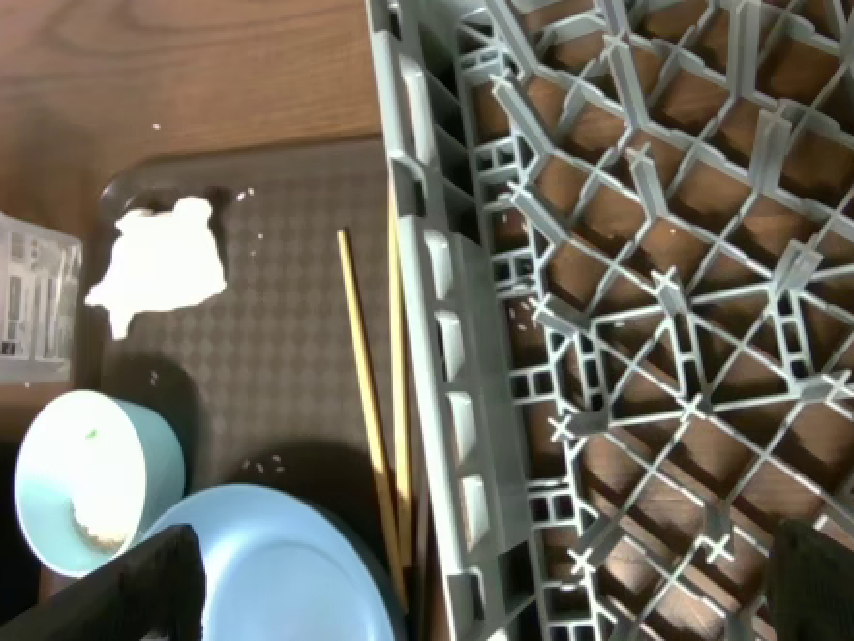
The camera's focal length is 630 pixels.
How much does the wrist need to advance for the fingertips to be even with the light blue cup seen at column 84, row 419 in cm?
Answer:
29.5 centimeters
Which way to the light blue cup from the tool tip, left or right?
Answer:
left
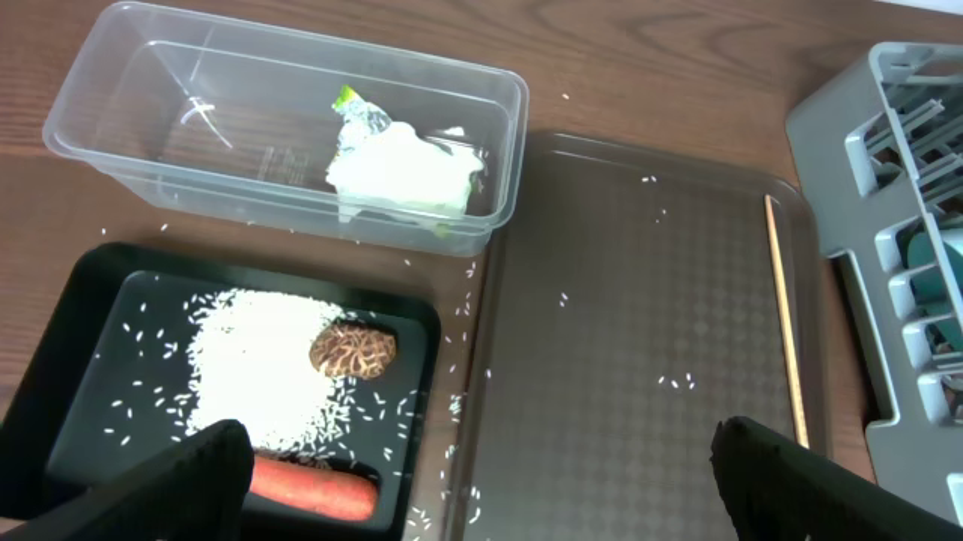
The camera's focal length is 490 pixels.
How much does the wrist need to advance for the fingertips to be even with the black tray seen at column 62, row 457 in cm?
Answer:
17.7 centimeters
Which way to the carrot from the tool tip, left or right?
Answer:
left
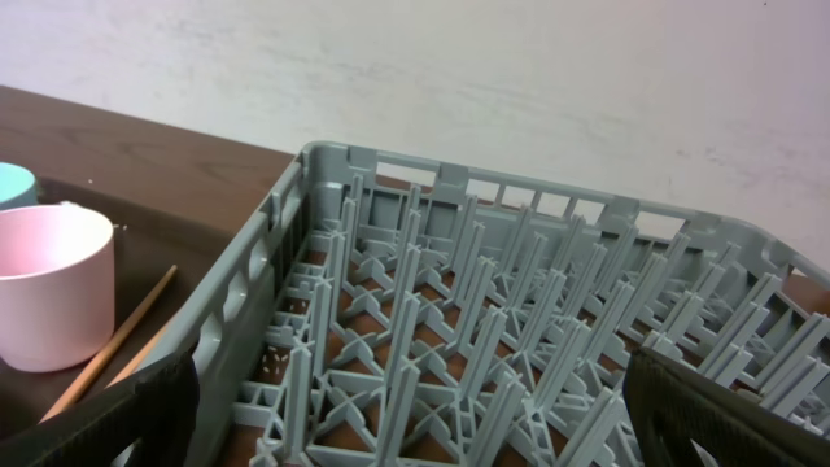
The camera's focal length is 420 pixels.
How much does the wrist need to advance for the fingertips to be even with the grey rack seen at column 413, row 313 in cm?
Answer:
13.6 centimeters
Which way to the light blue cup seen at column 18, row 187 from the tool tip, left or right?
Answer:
left
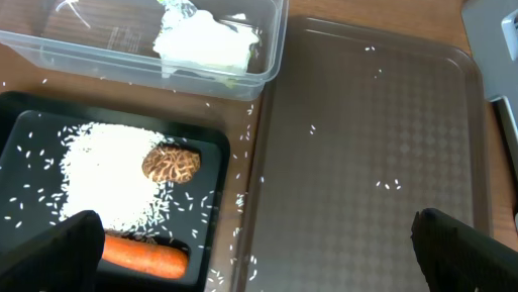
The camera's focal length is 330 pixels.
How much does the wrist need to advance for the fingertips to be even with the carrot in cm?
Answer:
15.9 centimeters
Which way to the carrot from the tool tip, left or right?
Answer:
left
